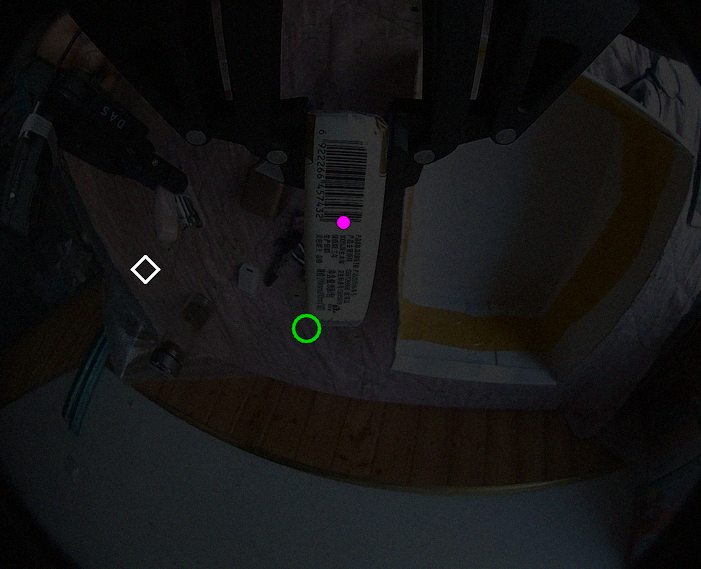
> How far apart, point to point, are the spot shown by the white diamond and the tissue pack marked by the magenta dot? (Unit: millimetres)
645 mm
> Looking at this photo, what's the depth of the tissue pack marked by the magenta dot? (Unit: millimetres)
80 mm
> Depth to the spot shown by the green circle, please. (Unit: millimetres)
481 mm
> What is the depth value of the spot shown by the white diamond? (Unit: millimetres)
500 mm
